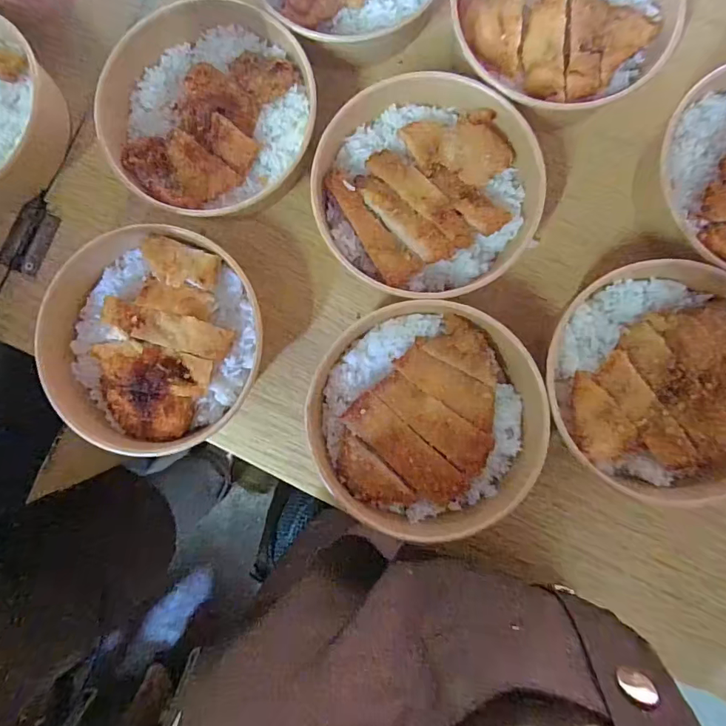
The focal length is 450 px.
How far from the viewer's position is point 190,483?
4.116ft

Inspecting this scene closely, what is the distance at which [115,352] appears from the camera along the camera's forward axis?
0.29m

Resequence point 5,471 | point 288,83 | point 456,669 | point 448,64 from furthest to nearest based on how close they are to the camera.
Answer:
point 5,471 → point 448,64 → point 288,83 → point 456,669

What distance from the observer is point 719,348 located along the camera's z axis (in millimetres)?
289

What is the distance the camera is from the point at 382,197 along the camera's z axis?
0.29 meters

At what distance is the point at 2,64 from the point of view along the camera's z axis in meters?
0.28

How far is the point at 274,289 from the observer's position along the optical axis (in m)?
0.32

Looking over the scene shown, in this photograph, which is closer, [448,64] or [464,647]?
[464,647]

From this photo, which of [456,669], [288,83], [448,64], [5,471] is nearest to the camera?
[456,669]

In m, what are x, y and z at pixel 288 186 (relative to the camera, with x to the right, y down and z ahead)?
(-0.056, -0.131, 0.314)

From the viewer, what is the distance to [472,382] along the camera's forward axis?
0.29 metres

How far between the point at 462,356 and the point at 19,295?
0.33m

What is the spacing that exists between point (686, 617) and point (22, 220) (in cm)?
54.4

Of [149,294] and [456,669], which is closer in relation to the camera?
[456,669]

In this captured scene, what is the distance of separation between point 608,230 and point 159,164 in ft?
1.04

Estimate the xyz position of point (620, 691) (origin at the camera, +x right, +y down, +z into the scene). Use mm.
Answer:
(101, 129, 198)

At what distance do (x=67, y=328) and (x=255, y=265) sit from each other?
133mm

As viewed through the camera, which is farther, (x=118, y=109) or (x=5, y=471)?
(x=5, y=471)

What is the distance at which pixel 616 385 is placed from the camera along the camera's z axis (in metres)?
0.29

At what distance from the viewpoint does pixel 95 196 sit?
1.032 feet

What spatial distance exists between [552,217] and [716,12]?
191mm

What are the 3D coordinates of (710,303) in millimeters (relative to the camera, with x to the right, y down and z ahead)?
(219, -40, 291)

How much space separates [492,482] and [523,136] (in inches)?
8.87
